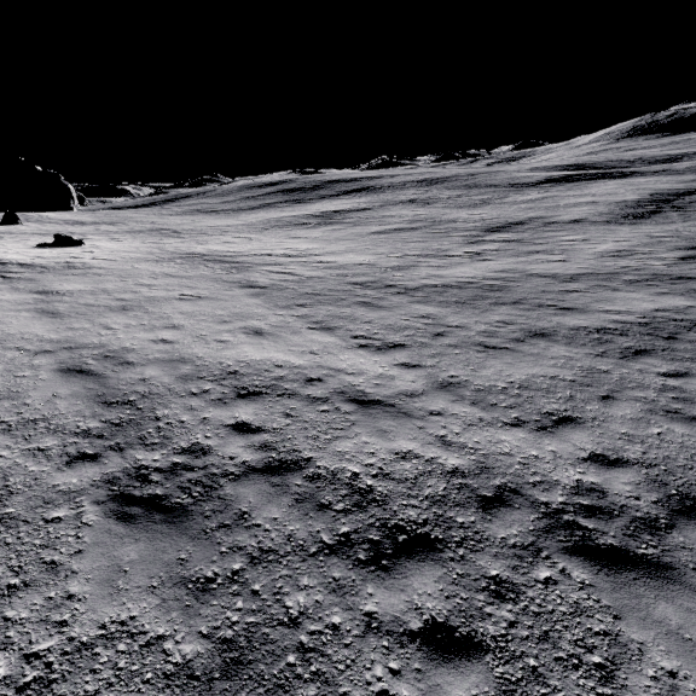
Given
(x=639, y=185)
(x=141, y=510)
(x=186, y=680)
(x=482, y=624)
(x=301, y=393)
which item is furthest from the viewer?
(x=639, y=185)

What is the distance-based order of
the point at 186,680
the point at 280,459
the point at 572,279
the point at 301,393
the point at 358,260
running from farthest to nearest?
the point at 358,260, the point at 572,279, the point at 301,393, the point at 280,459, the point at 186,680

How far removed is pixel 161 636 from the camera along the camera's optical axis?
142 inches

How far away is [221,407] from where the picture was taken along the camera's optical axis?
22.9 feet

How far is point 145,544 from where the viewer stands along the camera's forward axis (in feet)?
14.6

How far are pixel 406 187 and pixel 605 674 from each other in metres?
62.9

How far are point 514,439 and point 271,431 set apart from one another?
4147 millimetres

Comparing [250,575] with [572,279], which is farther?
[572,279]

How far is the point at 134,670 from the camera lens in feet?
11.0

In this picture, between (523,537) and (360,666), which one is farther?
(523,537)

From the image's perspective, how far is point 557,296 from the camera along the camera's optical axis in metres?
13.4

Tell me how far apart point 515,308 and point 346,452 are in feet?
28.9

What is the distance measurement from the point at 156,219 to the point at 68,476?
54.3 m

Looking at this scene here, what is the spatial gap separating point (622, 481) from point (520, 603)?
2.92 metres

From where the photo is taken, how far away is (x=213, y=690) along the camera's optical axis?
10.8ft

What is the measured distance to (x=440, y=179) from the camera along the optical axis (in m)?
63.6

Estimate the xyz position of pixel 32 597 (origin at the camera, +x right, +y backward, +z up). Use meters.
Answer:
(-3.22, -3.79, -2.54)

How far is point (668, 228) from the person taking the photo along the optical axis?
22.1m

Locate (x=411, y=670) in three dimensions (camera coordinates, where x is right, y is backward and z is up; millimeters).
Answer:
(588, -3514, -2996)

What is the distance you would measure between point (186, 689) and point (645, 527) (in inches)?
222

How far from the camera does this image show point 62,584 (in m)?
3.94

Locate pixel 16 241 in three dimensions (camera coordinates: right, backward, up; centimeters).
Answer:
(-2191, -2533, 704)
